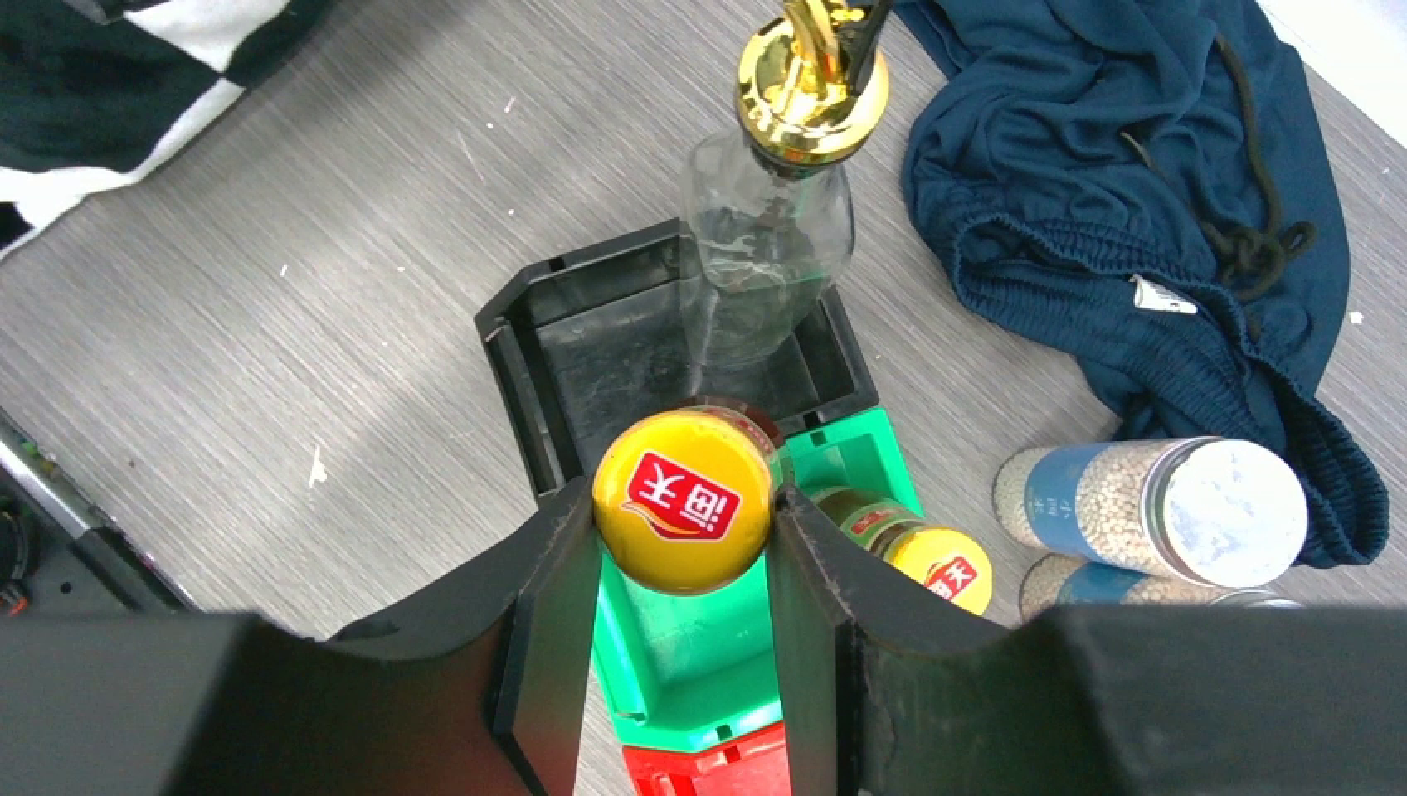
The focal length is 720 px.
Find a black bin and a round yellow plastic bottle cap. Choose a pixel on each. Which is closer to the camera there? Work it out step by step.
Black bin: at (548, 357), depth: about 41.8 cm
Round yellow plastic bottle cap: at (659, 539), depth: about 12.6 cm
Comparison: 12.6 < 41.8
Closer to the camera: round yellow plastic bottle cap
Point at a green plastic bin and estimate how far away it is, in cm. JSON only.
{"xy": [697, 665], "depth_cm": 40.1}
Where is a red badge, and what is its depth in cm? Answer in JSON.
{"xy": [686, 495], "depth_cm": 12.6}
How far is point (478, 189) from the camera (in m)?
0.43
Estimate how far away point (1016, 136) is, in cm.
39.9
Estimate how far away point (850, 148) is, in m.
0.16
